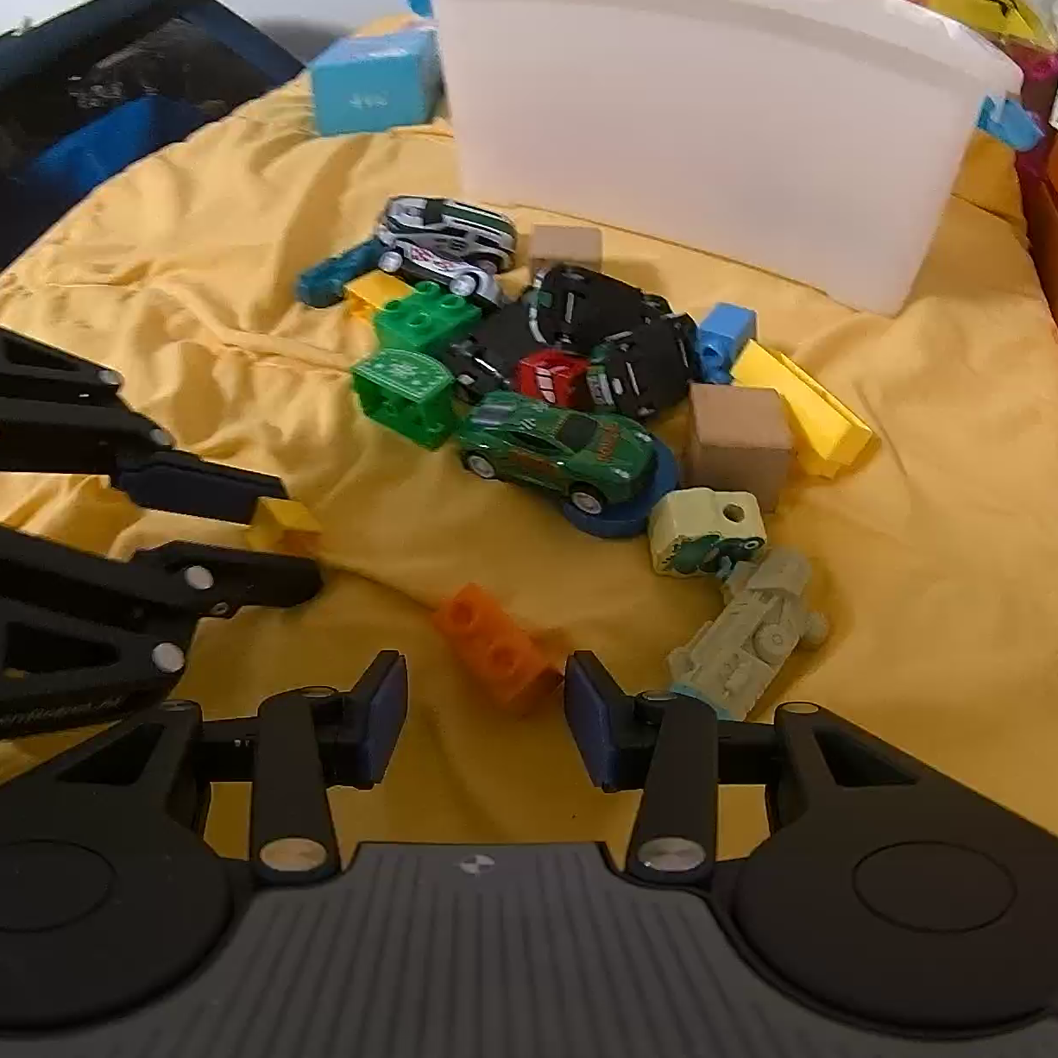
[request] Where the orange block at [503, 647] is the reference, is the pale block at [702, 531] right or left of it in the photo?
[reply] Right
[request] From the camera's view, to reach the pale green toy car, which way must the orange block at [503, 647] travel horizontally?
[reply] Right
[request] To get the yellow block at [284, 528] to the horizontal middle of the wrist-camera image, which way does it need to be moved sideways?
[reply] Right
